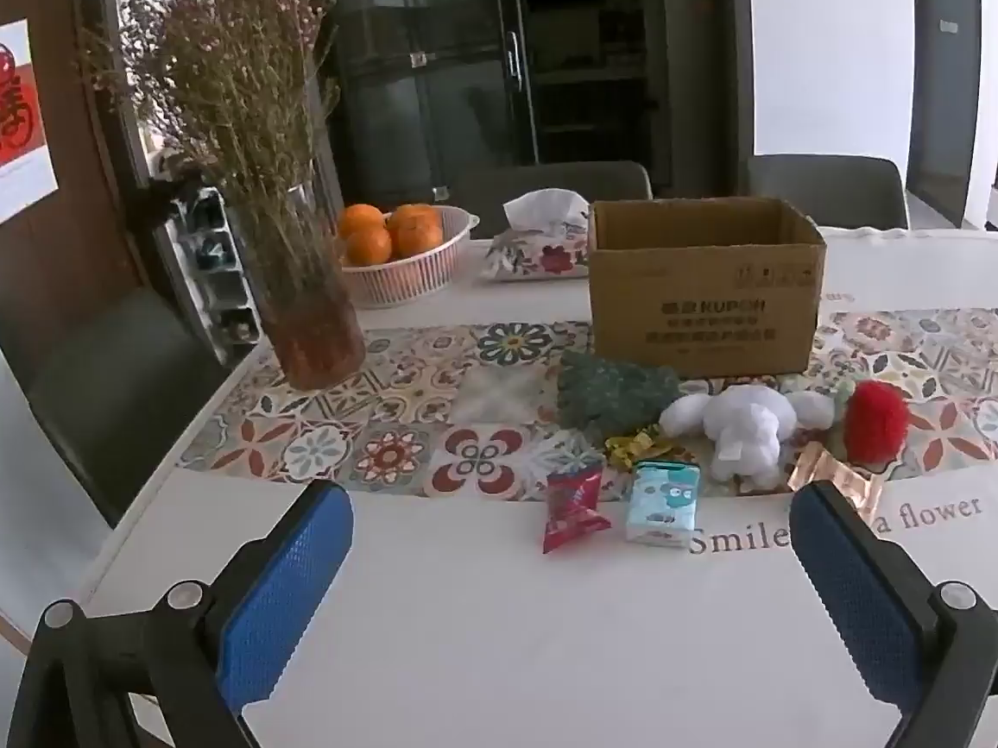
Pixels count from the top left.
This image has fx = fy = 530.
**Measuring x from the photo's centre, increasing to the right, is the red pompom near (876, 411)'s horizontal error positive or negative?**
positive

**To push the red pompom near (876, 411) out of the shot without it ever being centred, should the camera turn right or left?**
left

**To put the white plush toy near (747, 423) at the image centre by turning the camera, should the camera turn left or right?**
right

